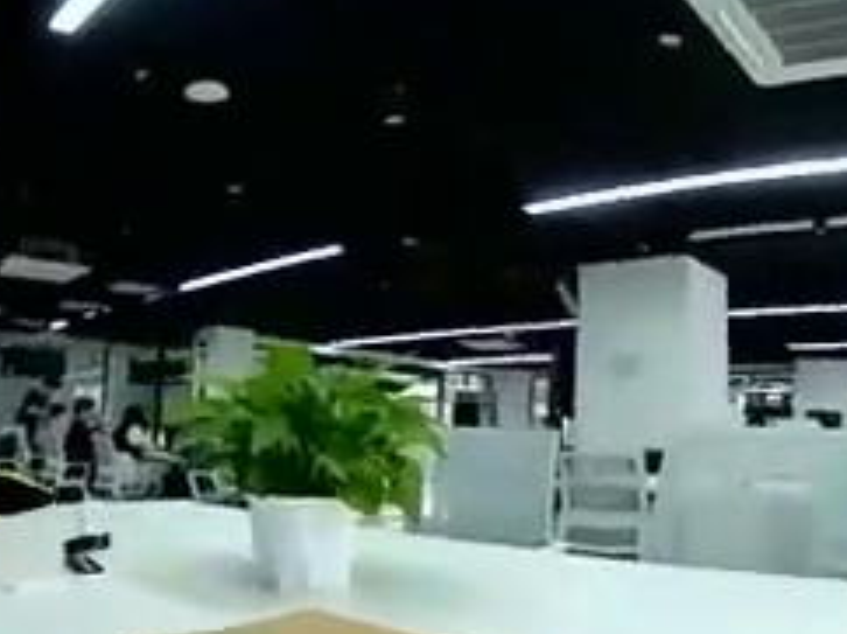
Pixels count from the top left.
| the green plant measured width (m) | 0.172 |
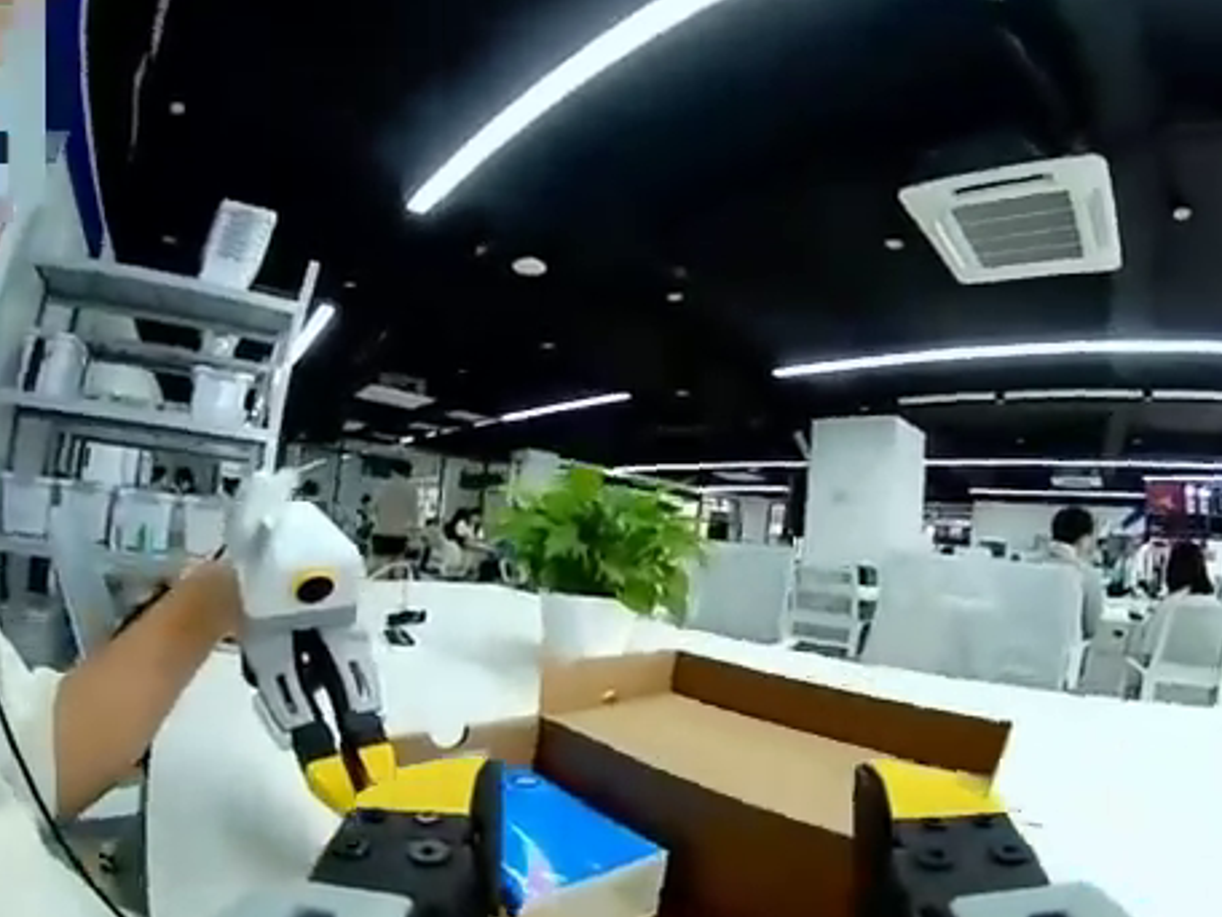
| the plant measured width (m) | 0.180 |
